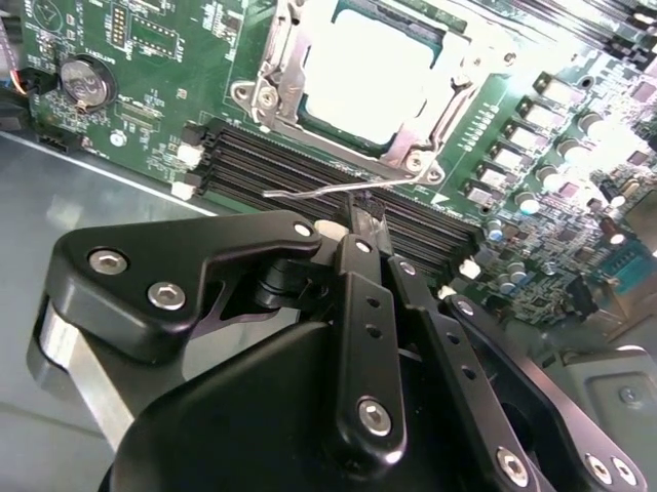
Along the viewing direction, how far away is the round silver coin battery at (85,83)? Reply in plain English. Answer: I'd estimate 17.6 centimeters.
Compute the depth of the green circuit board at (155,117) in camera coordinates. Reply in plain English. Answer: It's 18.9 centimeters away.
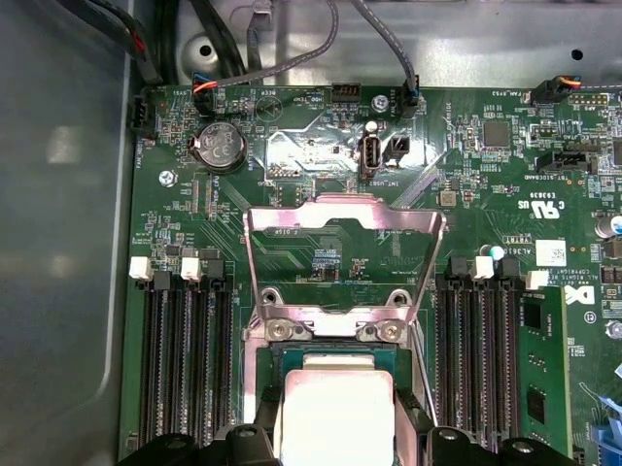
Along the viewing direction, how far away is point (311,282)? Reply in plain English. Answer: I'd estimate 16.5 centimeters.
Compute the depth of point (209,395) in camera coordinates. Reply in plain English. Answer: It's 16.0 centimeters away.
